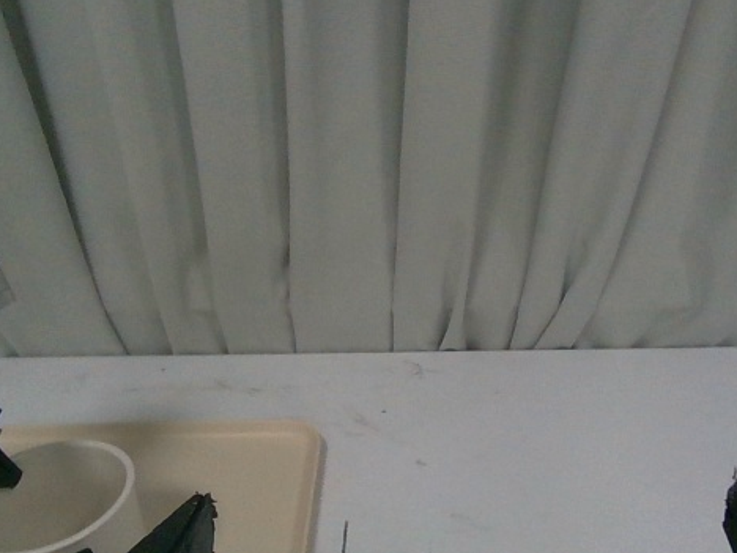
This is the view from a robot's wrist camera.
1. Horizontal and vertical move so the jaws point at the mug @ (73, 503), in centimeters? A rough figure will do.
Slide 22 cm left and 22 cm down.
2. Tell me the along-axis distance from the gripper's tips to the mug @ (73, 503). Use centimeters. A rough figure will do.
Estimated 23 cm.
